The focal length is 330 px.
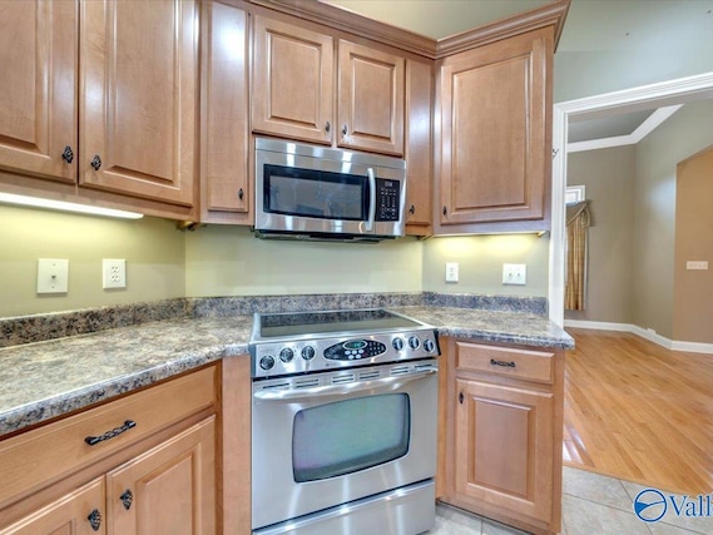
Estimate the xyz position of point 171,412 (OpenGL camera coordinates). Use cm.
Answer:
(-53, -42, -94)

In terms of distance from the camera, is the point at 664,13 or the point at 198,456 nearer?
the point at 198,456

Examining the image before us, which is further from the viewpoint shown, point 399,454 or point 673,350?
point 673,350

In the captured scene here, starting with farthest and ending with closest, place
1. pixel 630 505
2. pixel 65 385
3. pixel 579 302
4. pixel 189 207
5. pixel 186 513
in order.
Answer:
pixel 579 302 > pixel 630 505 > pixel 189 207 > pixel 186 513 > pixel 65 385

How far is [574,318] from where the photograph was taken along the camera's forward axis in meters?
5.82

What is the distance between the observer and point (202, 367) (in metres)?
1.06

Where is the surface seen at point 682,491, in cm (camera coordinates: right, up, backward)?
(174, -120, -172)

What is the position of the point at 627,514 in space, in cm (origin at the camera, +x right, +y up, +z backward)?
(134, -122, -159)

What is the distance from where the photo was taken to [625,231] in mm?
5385

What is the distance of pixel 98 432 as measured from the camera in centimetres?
76

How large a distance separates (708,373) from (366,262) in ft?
13.5

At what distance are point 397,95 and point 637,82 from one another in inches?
55.4

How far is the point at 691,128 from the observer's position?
391 cm

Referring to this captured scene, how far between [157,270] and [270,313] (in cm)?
57

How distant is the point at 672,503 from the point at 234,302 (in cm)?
250

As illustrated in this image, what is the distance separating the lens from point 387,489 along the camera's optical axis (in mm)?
1379

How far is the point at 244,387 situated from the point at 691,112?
225 inches

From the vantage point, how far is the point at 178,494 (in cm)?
99

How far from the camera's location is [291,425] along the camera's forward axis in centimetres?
120

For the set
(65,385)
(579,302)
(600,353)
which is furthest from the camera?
(579,302)

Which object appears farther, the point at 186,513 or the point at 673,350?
the point at 673,350

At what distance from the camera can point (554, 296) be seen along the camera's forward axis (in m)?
1.81

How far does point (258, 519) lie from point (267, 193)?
4.20 feet
